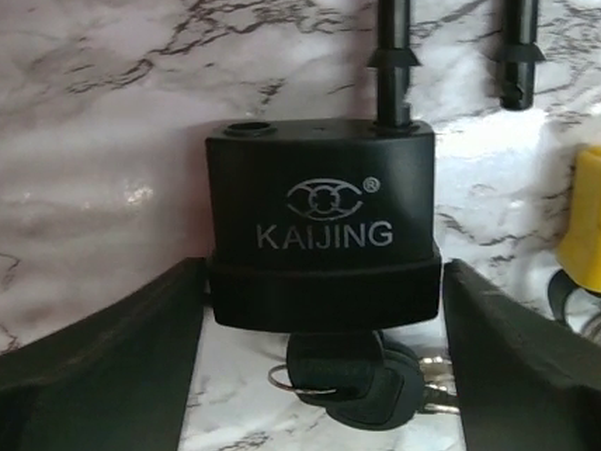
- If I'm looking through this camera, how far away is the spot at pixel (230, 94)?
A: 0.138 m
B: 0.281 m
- A
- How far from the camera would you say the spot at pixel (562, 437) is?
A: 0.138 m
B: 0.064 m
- B
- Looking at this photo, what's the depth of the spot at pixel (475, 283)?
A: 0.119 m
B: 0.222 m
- A
